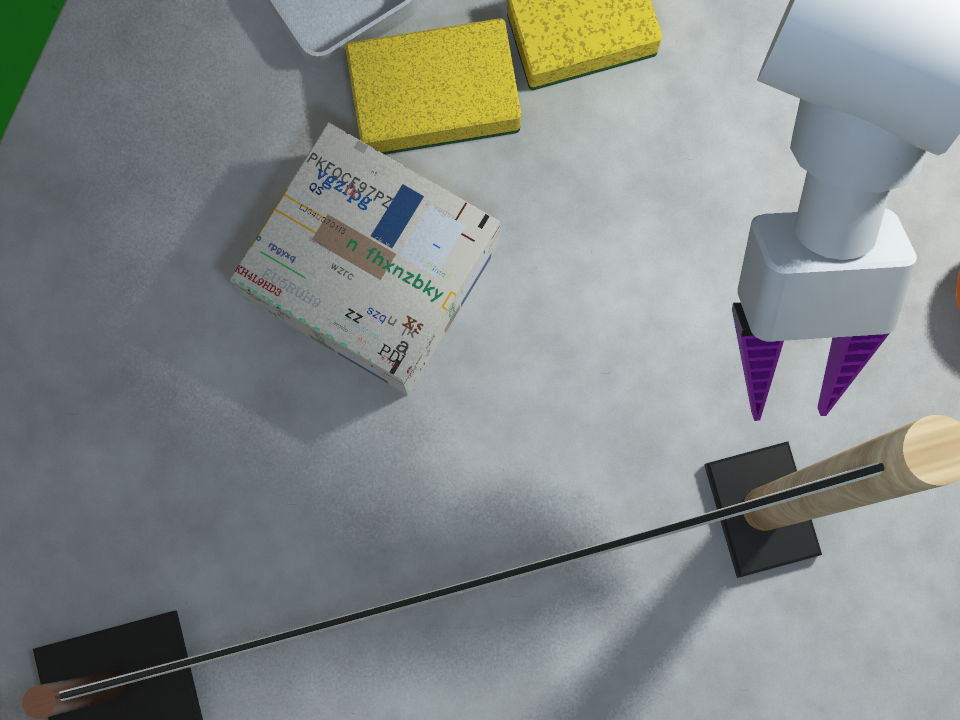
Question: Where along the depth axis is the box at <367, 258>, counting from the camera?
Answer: 106.8 centimetres

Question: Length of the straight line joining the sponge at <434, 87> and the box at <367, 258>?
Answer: 13.9 centimetres

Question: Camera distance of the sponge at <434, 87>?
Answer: 111.9 centimetres

